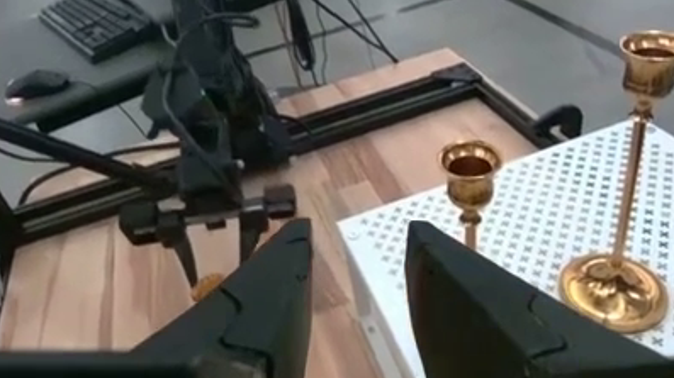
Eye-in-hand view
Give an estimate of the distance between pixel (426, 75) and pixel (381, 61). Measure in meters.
2.017 meters
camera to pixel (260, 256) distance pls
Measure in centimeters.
8.6 centimeters
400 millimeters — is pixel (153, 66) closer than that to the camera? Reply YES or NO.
NO
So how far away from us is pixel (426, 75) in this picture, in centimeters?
93.0 centimeters
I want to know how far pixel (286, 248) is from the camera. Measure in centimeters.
9.1 centimeters
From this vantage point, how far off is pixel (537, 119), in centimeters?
77.6 centimeters
